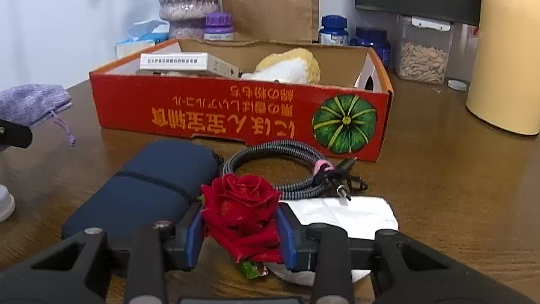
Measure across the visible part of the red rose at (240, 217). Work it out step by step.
Actual span ~ 3.7 cm
Edge pixels: (240, 177), (242, 260)
Span in pixels = sqrt((242 - 240)**2 + (260 - 177)**2) = 83 px
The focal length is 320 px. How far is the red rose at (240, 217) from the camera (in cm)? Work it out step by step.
Distance = focal length * actual span / span in pixels = 320 * 3.7 / 83 = 14.3 cm
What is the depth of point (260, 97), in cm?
28.8
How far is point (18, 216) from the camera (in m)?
0.215
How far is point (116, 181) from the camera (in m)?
0.218
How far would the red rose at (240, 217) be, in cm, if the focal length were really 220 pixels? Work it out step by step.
Distance = focal length * actual span / span in pixels = 220 * 3.7 / 83 = 9.8 cm
